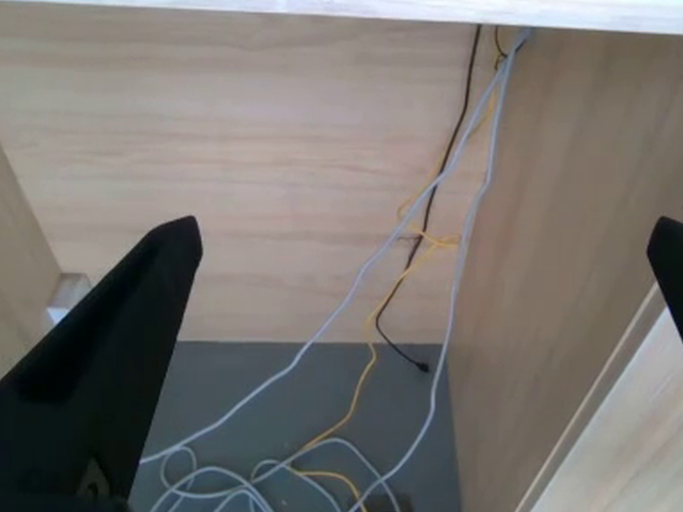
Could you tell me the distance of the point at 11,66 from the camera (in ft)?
2.651

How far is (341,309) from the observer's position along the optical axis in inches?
44.79

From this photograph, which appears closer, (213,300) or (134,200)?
(134,200)

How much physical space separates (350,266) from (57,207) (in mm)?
490

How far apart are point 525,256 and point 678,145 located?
329mm

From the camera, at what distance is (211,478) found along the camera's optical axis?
105.6cm

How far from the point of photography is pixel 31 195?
0.971 meters

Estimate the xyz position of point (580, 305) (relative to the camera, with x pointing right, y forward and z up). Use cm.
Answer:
(22.5, 53.9, -4.8)

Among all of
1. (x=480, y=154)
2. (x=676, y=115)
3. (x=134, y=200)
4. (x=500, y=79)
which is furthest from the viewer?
(x=134, y=200)

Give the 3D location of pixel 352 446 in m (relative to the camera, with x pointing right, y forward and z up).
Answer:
(0.020, 1.077, -0.351)

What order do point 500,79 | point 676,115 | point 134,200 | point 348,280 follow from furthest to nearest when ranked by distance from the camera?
point 348,280 > point 134,200 > point 500,79 > point 676,115

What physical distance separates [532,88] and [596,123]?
185 mm

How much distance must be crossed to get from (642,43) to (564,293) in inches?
9.76

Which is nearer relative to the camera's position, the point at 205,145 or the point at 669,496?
the point at 669,496

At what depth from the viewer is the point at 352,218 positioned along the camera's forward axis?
0.979 m

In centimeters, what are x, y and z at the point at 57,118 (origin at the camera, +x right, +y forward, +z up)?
(-40.1, 86.6, 19.4)

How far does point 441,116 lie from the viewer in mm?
831

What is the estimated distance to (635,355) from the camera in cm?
44.1

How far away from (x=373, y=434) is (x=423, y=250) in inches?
14.15

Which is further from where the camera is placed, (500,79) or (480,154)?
(480,154)

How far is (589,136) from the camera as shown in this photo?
523 millimetres

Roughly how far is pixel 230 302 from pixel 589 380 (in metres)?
0.766

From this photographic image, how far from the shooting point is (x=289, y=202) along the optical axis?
963 mm
